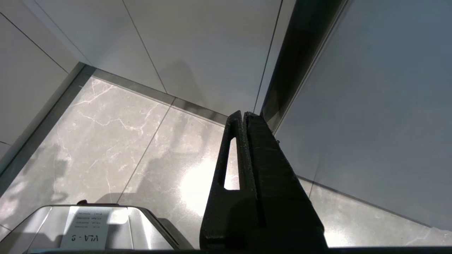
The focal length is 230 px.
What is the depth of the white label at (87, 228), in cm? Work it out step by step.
Real span ≈ 10.2 cm
Endpoints: (65, 227), (107, 229)
Apparent span = sqrt((107 - 65)^2 + (229 - 227)^2) = 42 px
Depth = focal length * real span / apparent span = 230 * 10.2 / 42 = 55.9 cm
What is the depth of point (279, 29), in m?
0.382
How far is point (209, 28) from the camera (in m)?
0.429
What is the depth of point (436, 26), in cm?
20.6
